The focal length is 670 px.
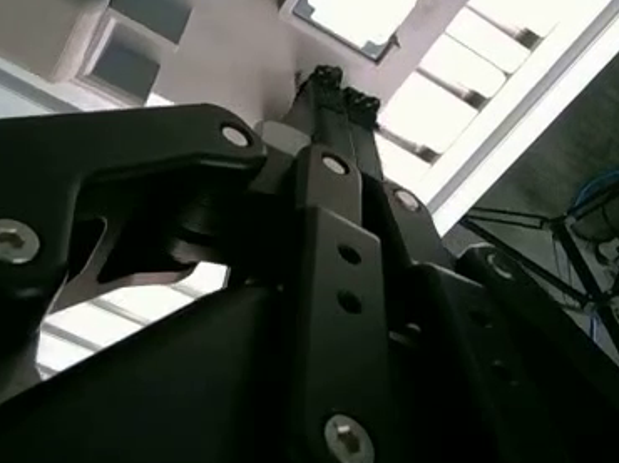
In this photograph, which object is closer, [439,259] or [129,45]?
[439,259]

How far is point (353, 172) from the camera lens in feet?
0.401

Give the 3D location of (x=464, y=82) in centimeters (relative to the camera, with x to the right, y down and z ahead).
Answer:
(7.9, -7.7, 33.9)

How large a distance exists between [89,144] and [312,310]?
0.133ft

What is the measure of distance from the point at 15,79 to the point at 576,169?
1.270m

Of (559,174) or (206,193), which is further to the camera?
(559,174)

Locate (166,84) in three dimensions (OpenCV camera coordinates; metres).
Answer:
(-0.072, -0.074, 0.328)

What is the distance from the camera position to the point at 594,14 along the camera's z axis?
0.317m

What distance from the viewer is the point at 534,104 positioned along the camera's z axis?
0.348 m

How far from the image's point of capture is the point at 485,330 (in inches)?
3.70

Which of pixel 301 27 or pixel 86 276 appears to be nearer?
pixel 86 276

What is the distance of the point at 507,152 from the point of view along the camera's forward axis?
36.5cm

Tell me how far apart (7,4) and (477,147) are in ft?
0.860

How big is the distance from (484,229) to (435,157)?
1.038 m

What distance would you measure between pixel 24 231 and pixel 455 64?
29.1 centimetres

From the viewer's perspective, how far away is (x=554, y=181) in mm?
1405

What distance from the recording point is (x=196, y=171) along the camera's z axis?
4.09 inches

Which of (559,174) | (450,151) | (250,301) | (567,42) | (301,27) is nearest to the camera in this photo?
(250,301)

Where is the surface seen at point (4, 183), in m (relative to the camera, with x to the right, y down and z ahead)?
(-0.037, -0.006, 0.079)

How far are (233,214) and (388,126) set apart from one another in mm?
253

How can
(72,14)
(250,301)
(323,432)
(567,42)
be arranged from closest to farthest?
(323,432) → (250,301) → (72,14) → (567,42)

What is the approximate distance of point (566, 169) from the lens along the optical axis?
1388 millimetres

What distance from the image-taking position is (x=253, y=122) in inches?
13.49
